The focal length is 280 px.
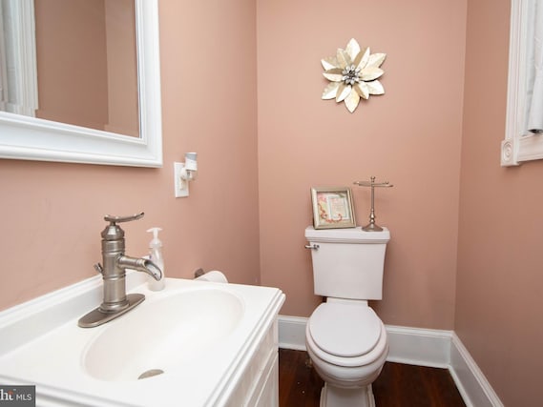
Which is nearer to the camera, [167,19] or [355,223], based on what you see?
[167,19]

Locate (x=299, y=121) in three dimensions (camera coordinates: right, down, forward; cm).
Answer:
(18, -53, 181)

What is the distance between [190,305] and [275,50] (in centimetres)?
165

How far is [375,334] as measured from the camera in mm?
1232

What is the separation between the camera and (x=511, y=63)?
3.56 ft

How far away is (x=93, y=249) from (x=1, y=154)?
11.7 inches

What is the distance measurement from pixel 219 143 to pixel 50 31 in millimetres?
768

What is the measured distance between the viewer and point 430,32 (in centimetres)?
160

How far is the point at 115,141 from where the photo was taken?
76 centimetres

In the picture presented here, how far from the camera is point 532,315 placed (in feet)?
3.14

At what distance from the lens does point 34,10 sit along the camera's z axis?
60 centimetres

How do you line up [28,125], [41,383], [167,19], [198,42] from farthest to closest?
[198,42]
[167,19]
[28,125]
[41,383]

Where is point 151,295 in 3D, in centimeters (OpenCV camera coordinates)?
(-33, 25, 78)

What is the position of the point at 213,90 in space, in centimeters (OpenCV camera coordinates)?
(-26, -52, 129)

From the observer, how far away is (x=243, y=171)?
1.65 m

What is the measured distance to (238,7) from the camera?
1544 mm

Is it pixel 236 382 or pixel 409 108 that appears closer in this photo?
pixel 236 382

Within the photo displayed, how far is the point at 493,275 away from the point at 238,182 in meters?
1.28

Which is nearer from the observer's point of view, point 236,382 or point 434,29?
point 236,382

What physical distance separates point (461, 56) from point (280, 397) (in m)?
2.10

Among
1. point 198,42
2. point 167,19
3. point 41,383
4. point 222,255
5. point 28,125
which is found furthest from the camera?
point 222,255

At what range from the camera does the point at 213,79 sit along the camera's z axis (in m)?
1.29

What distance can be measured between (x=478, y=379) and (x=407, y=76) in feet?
5.27
